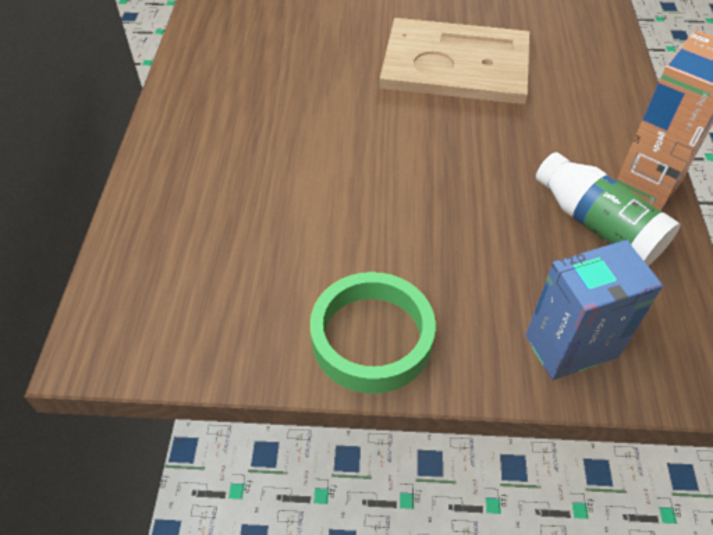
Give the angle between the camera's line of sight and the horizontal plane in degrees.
53
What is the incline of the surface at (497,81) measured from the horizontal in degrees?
0
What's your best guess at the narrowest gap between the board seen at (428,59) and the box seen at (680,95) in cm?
12.6
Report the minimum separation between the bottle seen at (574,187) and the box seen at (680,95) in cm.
1.4
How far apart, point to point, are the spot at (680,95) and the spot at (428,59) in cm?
29.0
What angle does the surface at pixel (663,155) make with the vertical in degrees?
0
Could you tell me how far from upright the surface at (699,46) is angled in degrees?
90
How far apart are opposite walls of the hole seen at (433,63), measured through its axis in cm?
4.4
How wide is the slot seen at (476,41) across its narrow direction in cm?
1.9
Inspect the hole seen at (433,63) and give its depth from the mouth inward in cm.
0.4
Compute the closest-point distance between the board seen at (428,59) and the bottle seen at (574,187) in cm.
10.7
